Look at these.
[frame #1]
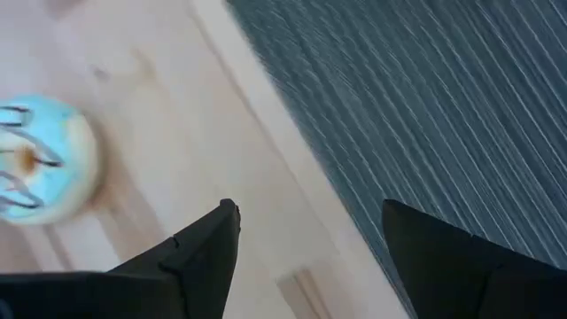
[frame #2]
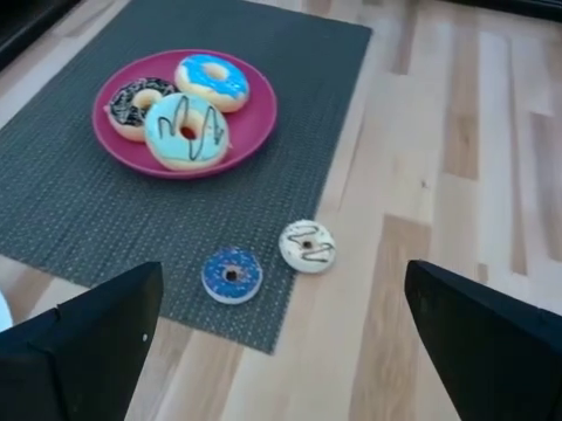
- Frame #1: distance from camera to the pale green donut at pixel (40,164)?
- 6.7 inches
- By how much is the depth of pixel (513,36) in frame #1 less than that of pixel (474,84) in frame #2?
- 14.2 inches
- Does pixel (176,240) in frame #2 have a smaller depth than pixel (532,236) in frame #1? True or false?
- false
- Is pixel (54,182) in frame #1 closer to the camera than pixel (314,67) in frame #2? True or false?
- true
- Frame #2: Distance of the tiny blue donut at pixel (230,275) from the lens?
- 12.5 inches
